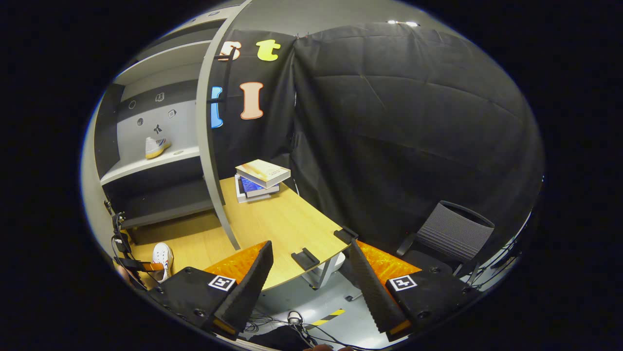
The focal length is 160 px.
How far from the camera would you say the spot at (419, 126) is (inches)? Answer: In this image, the depth of the spot at (419, 126) is roughly 19.9 in.
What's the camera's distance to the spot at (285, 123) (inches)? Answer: From the lens, the spot at (285, 123) is about 41.6 in away.
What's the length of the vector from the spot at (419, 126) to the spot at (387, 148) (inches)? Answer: distance from the spot at (419, 126) to the spot at (387, 148) is roughly 7.8 in
